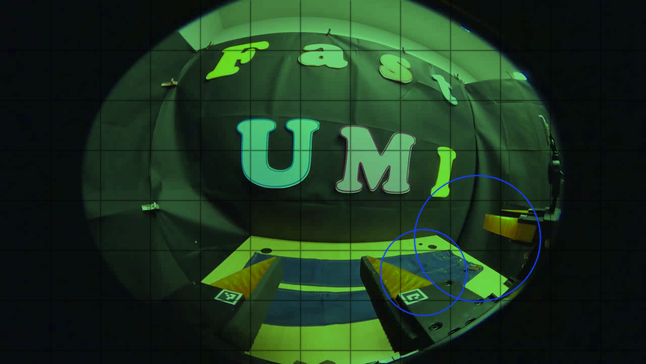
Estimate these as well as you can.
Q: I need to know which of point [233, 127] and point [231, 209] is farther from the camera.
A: Point [231, 209] is deeper.
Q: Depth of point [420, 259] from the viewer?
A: Roughly 56.1 cm.
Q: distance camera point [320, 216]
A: Estimated at 71.7 cm.
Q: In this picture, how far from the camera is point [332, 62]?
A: Depth: 55.6 cm.
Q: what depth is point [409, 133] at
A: Roughly 62.9 cm.
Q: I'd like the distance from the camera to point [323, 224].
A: It's 73.1 cm away.
